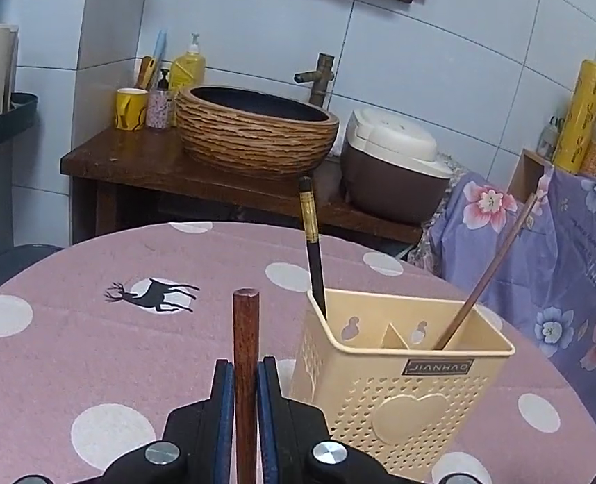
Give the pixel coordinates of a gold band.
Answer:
[312, 236]

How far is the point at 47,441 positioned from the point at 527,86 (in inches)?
59.51

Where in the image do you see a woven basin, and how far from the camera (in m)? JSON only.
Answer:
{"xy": [255, 130], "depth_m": 0.823}

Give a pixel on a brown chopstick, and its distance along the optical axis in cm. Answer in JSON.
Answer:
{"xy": [246, 463], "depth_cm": 11.9}

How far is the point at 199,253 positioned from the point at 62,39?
1.937ft

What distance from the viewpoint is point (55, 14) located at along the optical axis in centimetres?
70.2

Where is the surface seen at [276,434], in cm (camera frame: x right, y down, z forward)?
(-0.4, 4.1, 8.5)

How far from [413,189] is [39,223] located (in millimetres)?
875

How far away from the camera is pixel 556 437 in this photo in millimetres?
415

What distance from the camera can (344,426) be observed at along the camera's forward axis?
0.252 meters

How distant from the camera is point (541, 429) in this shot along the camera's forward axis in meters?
0.423

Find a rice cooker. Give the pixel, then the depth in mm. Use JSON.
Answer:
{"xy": [391, 171], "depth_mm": 815}

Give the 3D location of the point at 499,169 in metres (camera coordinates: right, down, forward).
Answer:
(0.699, -0.253, 1.340)

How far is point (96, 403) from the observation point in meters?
0.319

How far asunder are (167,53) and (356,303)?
1099mm

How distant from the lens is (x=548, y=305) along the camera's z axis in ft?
3.268

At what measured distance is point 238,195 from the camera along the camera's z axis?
33.30 inches

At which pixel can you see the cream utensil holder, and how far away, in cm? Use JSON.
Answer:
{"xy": [391, 386], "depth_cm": 24.7}

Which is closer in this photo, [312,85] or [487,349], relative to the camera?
[487,349]

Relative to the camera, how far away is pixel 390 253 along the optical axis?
3.117ft

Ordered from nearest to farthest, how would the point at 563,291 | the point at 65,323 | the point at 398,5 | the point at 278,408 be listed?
the point at 278,408 → the point at 65,323 → the point at 563,291 → the point at 398,5

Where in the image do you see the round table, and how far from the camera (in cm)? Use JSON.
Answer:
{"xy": [77, 352], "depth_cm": 36.3}

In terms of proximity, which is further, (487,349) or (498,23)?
(498,23)
